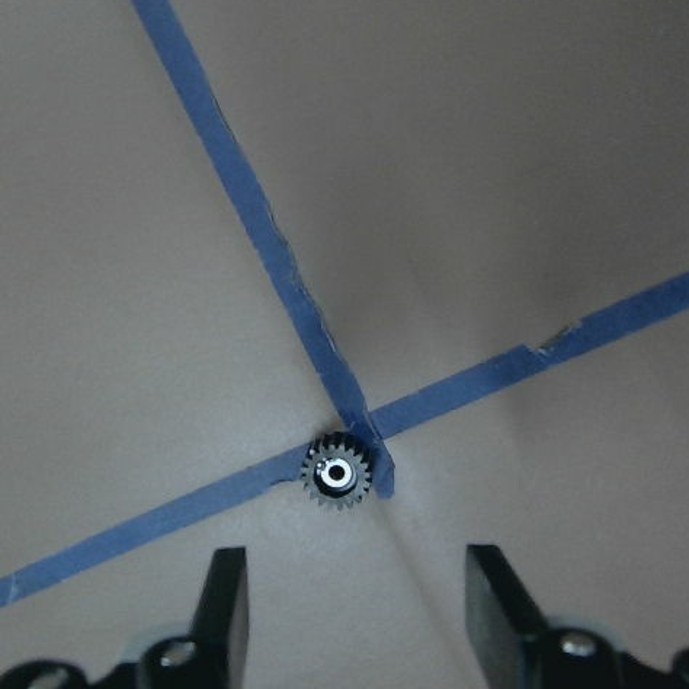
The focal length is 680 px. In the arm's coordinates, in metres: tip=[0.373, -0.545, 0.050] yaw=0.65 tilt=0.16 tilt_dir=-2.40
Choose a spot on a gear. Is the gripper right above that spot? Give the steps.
Gear: at (336, 474)
Where the gripper would land: (370, 499)
Gap right in the picture ≈ -0.010 m
Gap up in the picture ≈ 0.009 m
Picture right, in the arm's axes = (cos(yaw), sin(yaw)) = (cos(0.65), sin(0.65)) = (0.796, 0.605)
Picture up, in the arm's axes = (-sin(yaw), cos(yaw)) = (-0.605, 0.796)
Move = gap right × picture right + gap up × picture up = -0.010 × (0.796, 0.605) + 0.009 × (-0.605, 0.796) = (-0.013, 0.001) m
New position = tip + move = (0.373, -0.545) + (-0.013, 0.001) = (0.360, -0.544) m
Distance to move = √((-0.013)² + 0.001²) = 0.013 m
Lined up (within 0.02 m)? 0.013 < 0.02, so yes
